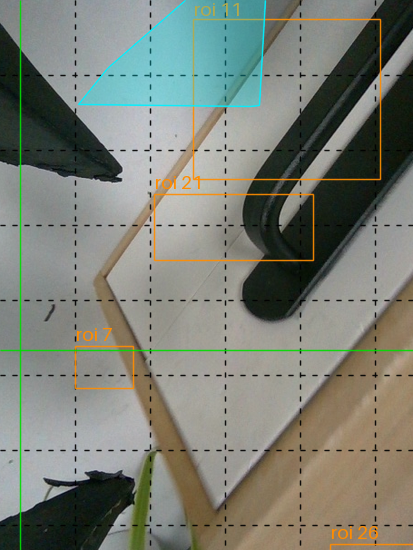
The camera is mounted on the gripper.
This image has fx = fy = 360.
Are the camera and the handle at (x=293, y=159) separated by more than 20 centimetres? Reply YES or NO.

NO

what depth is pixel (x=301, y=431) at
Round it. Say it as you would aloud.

Ten centimetres

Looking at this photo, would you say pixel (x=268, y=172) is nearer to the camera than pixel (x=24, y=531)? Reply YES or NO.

NO

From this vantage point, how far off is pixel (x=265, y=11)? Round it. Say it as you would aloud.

Twenty-six centimetres

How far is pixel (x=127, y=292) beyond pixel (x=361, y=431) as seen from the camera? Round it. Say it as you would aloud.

Twelve centimetres

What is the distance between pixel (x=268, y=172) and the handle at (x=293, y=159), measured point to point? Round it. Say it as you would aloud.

One centimetre

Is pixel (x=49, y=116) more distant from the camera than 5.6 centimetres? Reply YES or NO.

YES

